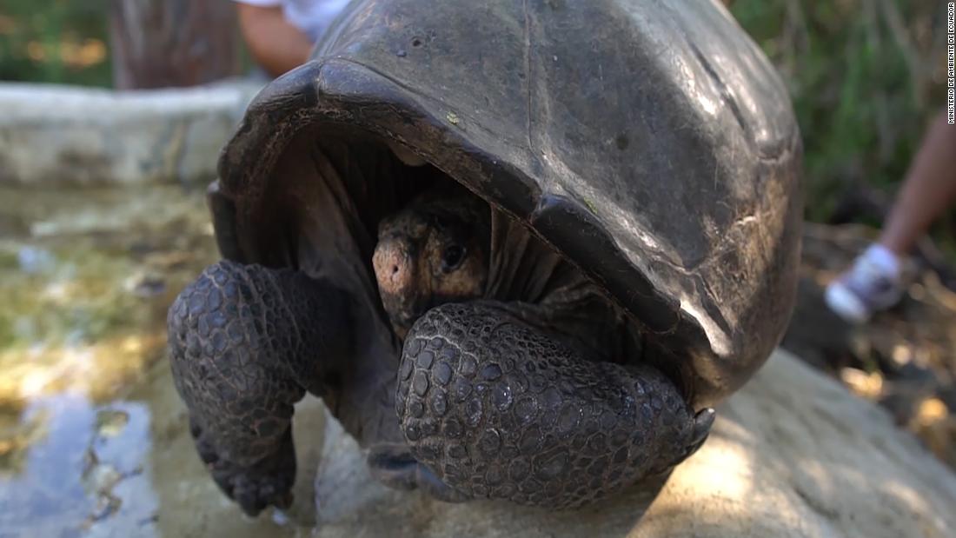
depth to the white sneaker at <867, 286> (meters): 2.6
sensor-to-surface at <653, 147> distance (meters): 1.2
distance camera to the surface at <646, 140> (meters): 1.2
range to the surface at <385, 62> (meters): 1.2
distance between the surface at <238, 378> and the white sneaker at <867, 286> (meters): 1.7
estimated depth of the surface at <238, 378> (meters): 1.3
